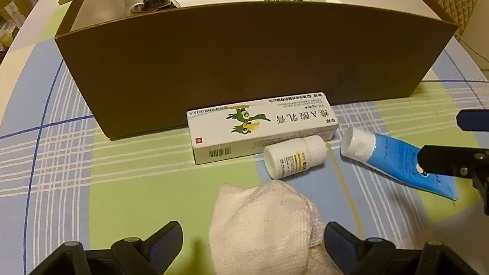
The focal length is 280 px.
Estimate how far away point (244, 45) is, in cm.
17.9
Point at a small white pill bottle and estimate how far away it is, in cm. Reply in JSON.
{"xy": [294, 157], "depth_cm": 21.1}
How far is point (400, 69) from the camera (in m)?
0.242
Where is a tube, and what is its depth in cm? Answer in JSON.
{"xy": [395, 160], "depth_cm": 22.7}
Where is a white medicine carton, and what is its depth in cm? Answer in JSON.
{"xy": [261, 126], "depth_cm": 22.2}
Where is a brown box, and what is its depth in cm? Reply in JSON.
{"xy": [246, 61], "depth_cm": 19.4}
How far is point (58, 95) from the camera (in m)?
0.251
